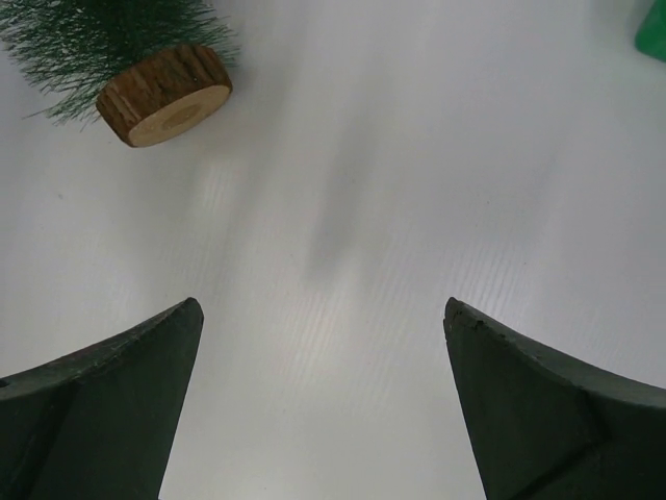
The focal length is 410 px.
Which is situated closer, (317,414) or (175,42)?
(175,42)

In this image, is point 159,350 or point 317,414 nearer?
point 159,350

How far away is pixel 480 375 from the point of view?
11.5 centimetres

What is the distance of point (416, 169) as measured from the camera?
28.7 centimetres

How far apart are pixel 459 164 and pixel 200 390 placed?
0.856 ft

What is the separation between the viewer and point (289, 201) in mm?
300

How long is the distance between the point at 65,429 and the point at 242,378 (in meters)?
0.26

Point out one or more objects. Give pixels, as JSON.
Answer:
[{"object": "green tray", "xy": [654, 25]}]

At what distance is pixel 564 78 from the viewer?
27.0cm

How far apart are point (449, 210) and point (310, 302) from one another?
120mm

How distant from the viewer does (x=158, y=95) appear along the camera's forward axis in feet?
0.73

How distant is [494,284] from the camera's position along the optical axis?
28.8cm

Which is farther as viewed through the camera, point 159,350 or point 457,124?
point 457,124

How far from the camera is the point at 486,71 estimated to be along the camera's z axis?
0.28 metres

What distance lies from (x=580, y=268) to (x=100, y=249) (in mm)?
358

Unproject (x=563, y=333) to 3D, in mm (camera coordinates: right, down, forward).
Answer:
(163, 57, 286)

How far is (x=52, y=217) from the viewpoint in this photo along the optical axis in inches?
12.73

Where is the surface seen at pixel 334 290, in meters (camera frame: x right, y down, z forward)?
(0.001, 0.027, 0.302)
